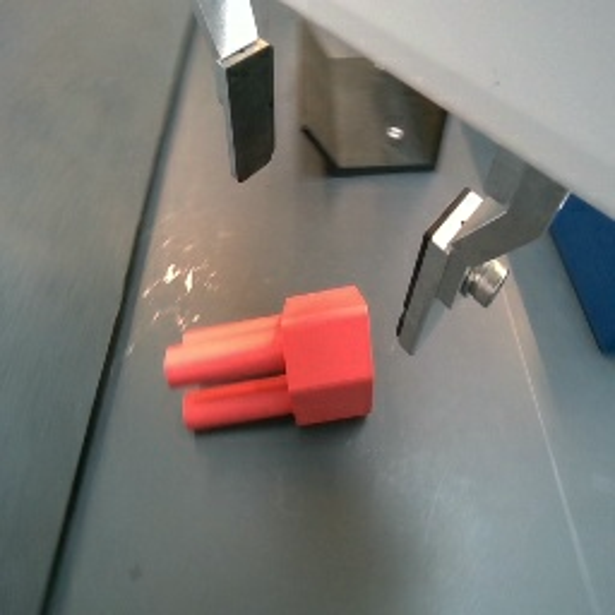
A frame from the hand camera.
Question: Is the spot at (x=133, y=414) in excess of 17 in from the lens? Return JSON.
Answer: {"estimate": false}

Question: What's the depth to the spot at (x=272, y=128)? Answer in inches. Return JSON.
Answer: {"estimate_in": 6.7}

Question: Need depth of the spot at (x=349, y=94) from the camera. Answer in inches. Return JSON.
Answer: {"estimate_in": 13.0}

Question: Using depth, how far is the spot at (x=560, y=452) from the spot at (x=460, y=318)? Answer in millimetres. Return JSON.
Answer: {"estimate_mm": 75}

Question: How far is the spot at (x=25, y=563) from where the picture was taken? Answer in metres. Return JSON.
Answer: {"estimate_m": 0.171}

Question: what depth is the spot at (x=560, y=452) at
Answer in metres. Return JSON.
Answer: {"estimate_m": 0.197}

